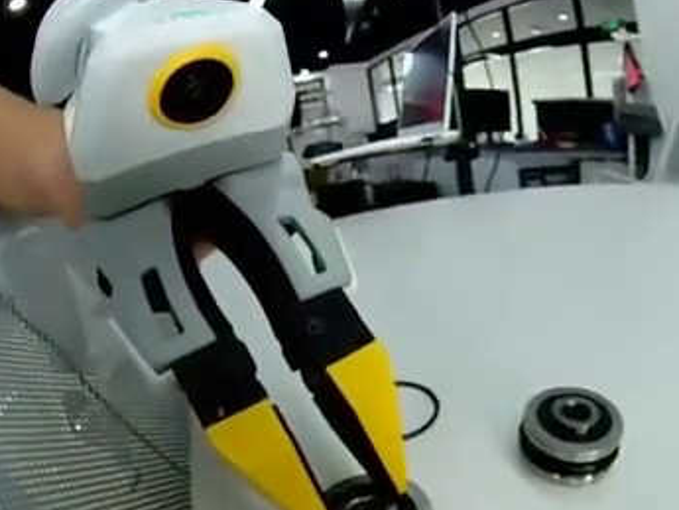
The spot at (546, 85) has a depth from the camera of 125.1 inches.
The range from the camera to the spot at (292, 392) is 8.4 inches.
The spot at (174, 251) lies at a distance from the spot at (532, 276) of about 11.5 inches.
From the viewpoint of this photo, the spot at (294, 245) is 5.6 inches away.
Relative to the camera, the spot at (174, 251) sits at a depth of 5.0 inches.
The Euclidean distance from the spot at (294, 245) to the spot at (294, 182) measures 1.2 inches.
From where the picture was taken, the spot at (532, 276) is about 12.8 inches away.
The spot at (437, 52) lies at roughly 29.4 inches from the camera.
